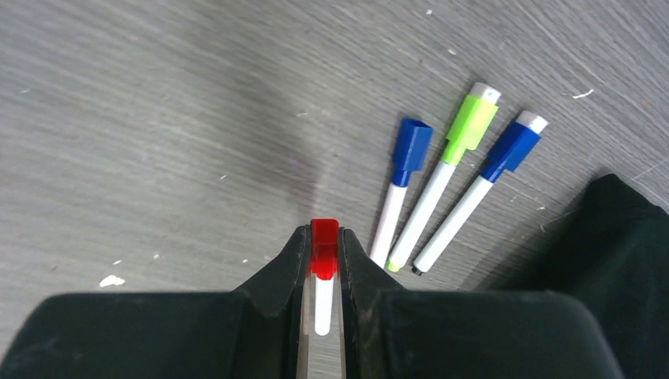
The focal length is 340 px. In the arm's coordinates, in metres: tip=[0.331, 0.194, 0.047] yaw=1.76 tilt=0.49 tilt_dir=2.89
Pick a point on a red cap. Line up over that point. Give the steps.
Red cap: at (323, 225)
Spot straight below the gripper: (309, 202)
Offset right in the picture ~ 0.000 m
Offset up in the picture ~ 0.008 m (as if seen from straight overhead; perspective puts the point's pixel below the landing spot)
Picture right, in the arm's axes = (cos(yaw), sin(yaw)) = (cos(1.76), sin(1.76)) = (-0.188, 0.982)
Picture up, in the arm's axes = (-sin(yaw), cos(yaw)) = (-0.982, -0.188)
Move = offset right * picture right + offset up * picture up = 0.000 * (-0.188, 0.982) + 0.008 * (-0.982, -0.188) = (-0.008, -0.002) m
Target = tip + move = (0.331, 0.194) + (-0.008, -0.002) = (0.323, 0.192) m
Length of the move = sqrt((-0.008)**2 + (-0.002)**2) = 0.008 m
Lined up before the move (within 0.02 m)? 0.008 < 0.02, so yes
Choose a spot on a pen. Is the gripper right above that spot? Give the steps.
Pen: at (519, 138)
Spot straight below the gripper: (309, 202)
Offset right in the picture ~ 0.110 m
Offset up in the picture ~ 0.030 m
Picture right, in the arm's axes = (cos(yaw), sin(yaw)) = (cos(1.76), sin(1.76)) = (-0.188, 0.982)
Picture up, in the arm's axes = (-sin(yaw), cos(yaw)) = (-0.982, -0.188)
Move = offset right * picture right + offset up * picture up = 0.110 * (-0.188, 0.982) + 0.030 * (-0.982, -0.188) = (-0.050, 0.102) m
Target = tip + move = (0.331, 0.194) + (-0.050, 0.102) = (0.281, 0.296) m
Length of the move = sqrt((-0.050)**2 + 0.102**2) = 0.114 m
Lined up (within 0.02 m)? 0.114 >= 0.02, so no
